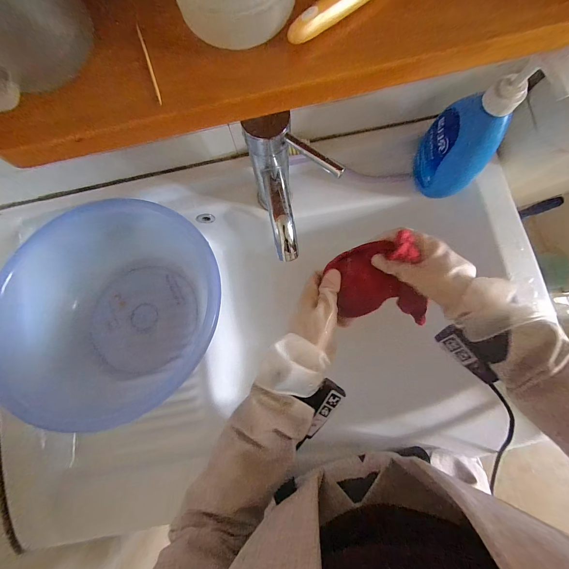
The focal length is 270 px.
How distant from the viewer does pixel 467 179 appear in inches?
14.45

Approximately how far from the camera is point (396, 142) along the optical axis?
0.449 m

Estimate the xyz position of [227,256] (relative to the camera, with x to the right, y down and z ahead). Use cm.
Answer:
(-12.7, -6.2, 60.4)

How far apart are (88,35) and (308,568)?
1.172 feet

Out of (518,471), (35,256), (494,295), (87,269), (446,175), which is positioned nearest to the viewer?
(494,295)

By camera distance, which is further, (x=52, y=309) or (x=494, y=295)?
(x=52, y=309)

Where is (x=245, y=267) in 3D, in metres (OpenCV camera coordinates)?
(-0.091, -0.040, 0.621)

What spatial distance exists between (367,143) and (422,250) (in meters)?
0.252

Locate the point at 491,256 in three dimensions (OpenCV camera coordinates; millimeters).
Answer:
(317, -43, 412)

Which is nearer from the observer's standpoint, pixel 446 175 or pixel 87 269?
pixel 446 175

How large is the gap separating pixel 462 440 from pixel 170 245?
0.553 metres

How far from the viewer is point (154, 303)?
49.9 cm

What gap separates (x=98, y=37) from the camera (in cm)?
17.1

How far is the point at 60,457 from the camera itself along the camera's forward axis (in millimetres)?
415

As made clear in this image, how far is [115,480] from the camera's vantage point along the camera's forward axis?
0.499m

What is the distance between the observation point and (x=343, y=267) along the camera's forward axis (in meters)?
0.360

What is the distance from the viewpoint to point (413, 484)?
0.816ft

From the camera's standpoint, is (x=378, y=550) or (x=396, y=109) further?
(x=396, y=109)

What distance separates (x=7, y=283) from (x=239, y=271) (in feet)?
1.235

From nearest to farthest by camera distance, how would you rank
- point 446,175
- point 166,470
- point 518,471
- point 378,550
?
point 378,550 < point 446,175 < point 166,470 < point 518,471

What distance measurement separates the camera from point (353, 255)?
355 mm

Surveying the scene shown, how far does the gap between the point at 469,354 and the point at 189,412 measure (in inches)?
15.54

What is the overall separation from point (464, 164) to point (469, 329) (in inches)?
8.54
